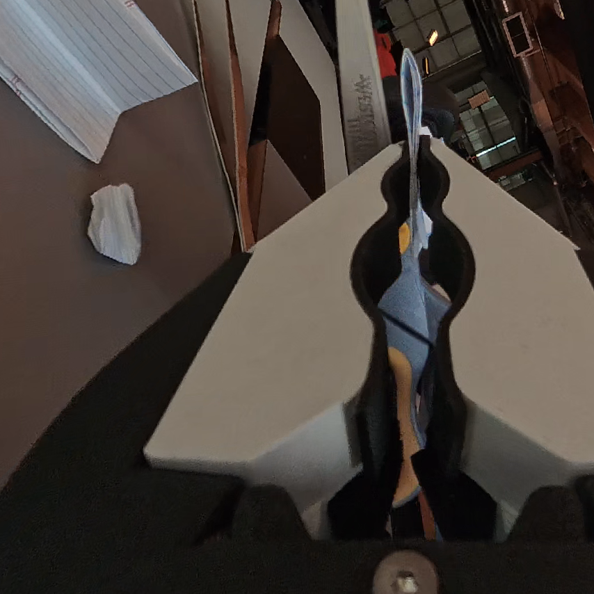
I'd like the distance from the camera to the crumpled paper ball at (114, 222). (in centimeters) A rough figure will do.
~23 centimeters.

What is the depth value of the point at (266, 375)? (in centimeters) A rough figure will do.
~8 centimeters.

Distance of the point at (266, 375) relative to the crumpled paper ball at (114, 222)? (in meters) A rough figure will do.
~0.17 meters.

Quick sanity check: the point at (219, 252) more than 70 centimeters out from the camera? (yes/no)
No.

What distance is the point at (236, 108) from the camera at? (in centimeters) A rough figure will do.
~39 centimeters.

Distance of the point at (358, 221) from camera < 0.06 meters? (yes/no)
No.

